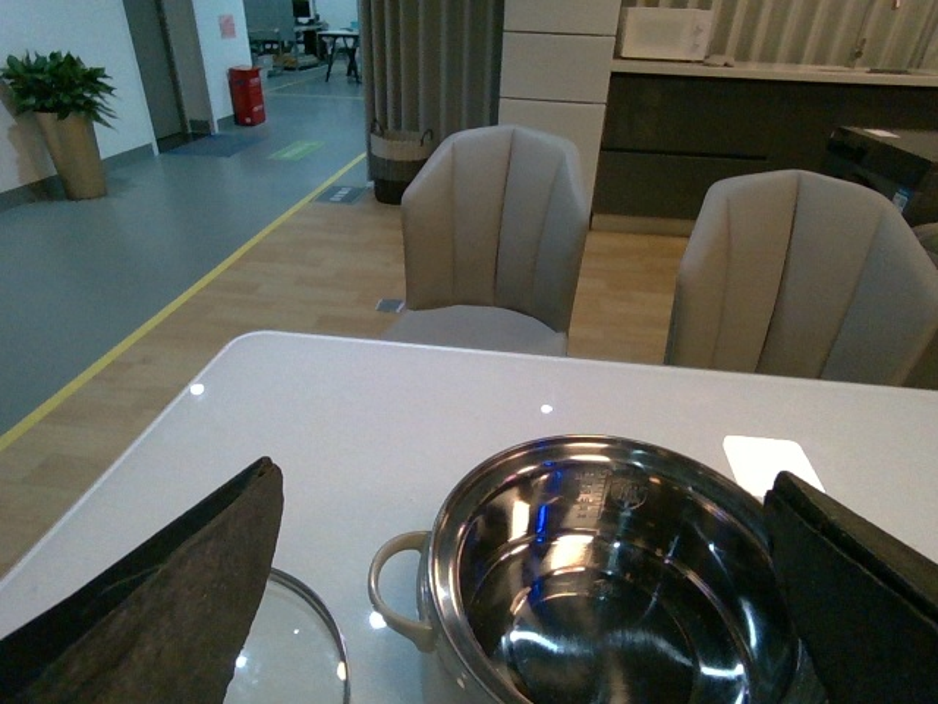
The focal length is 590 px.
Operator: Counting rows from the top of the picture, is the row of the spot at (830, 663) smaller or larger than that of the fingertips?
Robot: larger
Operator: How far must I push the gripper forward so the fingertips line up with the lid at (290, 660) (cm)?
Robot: 18.7
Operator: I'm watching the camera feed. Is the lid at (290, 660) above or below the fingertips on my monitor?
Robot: below
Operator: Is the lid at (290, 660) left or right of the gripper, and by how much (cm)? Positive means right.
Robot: -14.0
